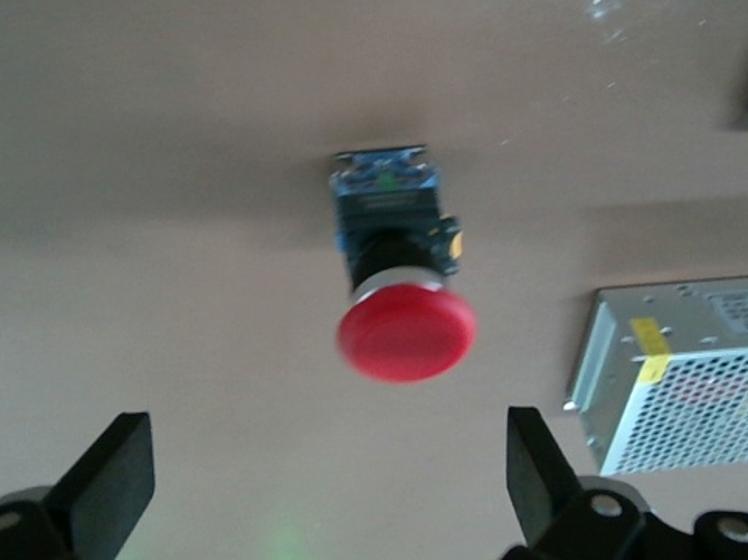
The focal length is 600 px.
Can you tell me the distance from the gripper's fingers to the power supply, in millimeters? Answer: 181
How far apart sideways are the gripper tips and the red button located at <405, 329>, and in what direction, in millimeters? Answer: 20 right
